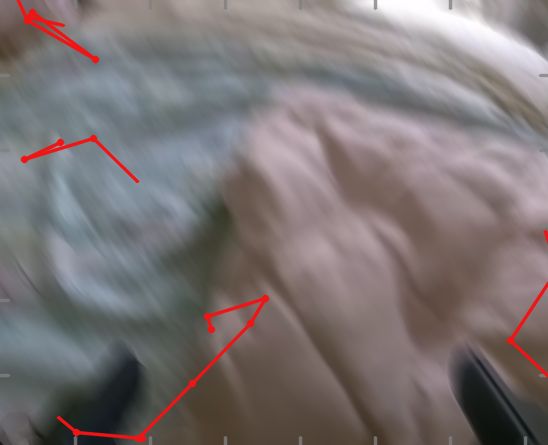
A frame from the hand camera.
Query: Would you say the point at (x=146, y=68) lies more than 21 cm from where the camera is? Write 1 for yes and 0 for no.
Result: 1
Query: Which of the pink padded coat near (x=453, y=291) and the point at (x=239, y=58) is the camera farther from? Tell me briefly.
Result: The point at (x=239, y=58) is deeper.
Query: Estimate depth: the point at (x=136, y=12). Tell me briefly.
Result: The point at (x=136, y=12) sits about 65.6 cm away.
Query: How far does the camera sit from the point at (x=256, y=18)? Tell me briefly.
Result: 68.7 cm or so.
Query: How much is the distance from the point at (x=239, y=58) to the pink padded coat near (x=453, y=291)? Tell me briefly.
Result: Somewhere around 45.6 cm.
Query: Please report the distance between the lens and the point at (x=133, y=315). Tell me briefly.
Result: 21.4 cm.
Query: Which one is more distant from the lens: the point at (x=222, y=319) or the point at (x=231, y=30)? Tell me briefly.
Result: Probably the point at (x=231, y=30).
